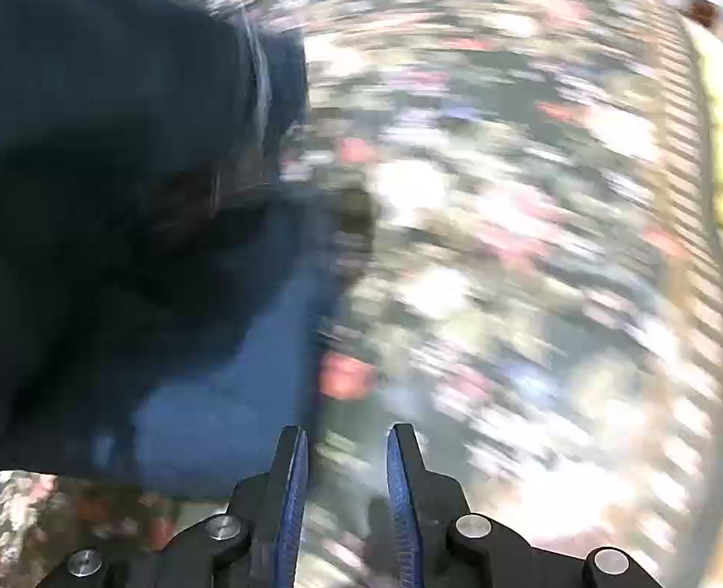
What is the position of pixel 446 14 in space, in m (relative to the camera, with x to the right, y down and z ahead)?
(0.074, -0.241, 0.341)

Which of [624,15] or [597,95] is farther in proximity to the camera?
[624,15]

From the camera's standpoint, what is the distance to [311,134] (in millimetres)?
316

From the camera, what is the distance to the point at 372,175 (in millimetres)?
289

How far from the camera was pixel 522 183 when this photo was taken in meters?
0.258

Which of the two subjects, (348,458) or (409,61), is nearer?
(348,458)

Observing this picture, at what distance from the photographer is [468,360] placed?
0.232 m

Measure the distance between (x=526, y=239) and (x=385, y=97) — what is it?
14.0 centimetres

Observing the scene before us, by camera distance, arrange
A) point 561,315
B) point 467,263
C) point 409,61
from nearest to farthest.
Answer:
point 561,315 → point 467,263 → point 409,61

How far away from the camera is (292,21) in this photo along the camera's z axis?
49.5 centimetres

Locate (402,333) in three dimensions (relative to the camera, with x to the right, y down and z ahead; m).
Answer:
(0.022, 0.021, 0.246)

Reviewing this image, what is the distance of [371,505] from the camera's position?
0.195 metres

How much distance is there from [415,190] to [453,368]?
0.112 meters

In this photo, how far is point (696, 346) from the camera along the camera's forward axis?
0.610ft

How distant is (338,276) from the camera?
0.270 meters

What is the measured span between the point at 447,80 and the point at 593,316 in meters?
0.186

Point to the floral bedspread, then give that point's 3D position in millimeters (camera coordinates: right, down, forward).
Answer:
[530,185], at (100, -65, 256)

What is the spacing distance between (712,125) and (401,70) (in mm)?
261
